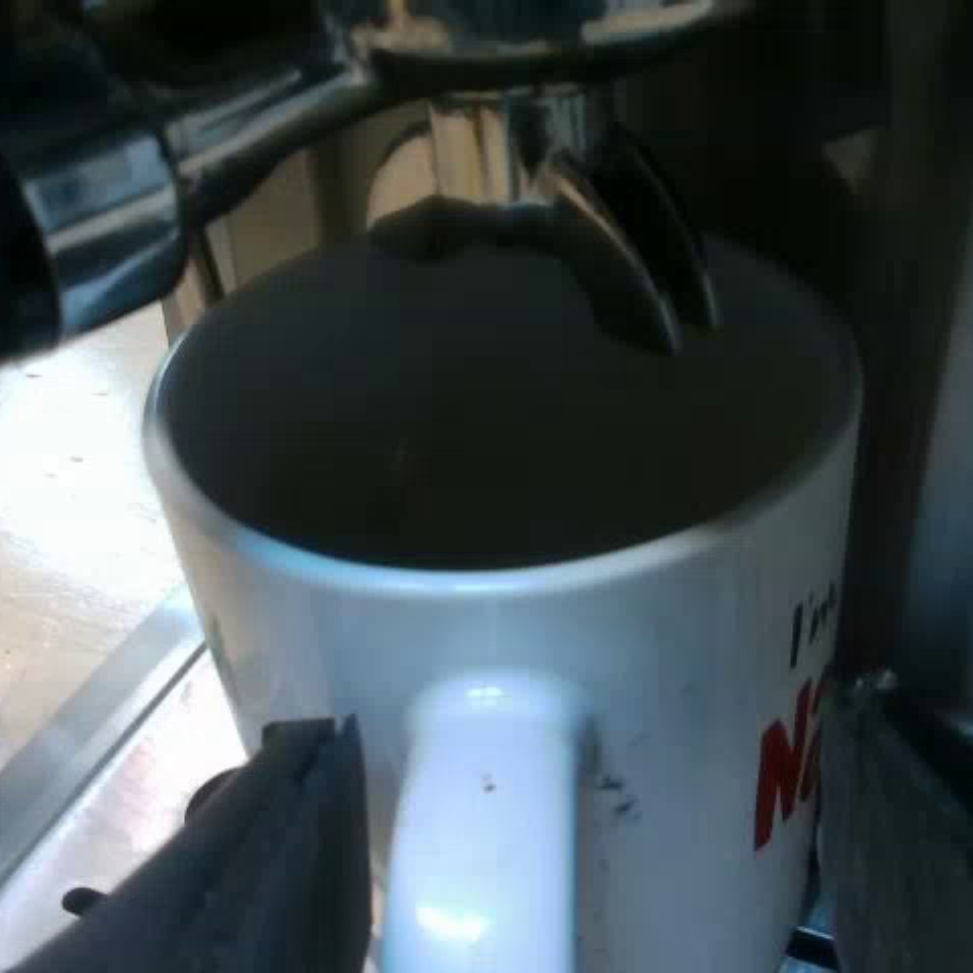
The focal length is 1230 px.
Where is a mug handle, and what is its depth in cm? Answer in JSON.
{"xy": [489, 809], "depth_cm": 11.2}
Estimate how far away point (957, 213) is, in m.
0.16
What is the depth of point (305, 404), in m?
0.15
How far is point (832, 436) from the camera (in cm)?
13.5
